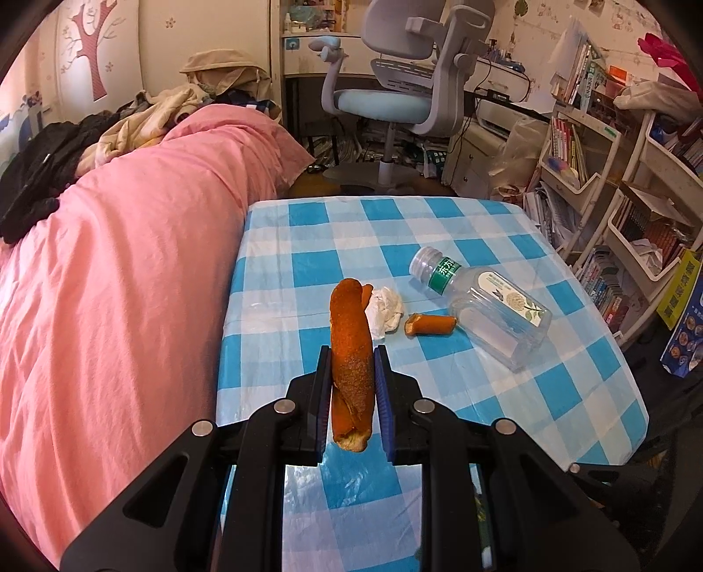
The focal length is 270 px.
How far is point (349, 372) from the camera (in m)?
0.109
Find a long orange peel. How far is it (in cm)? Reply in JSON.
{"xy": [349, 347], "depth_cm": 11.4}
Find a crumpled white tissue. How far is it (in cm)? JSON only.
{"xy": [385, 308], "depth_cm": 26.3}
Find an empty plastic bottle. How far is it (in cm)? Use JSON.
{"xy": [488, 310], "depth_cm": 22.9}
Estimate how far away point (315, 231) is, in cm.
35.5
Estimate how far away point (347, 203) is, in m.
0.406
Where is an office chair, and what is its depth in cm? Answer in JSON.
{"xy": [395, 92], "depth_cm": 58.7}
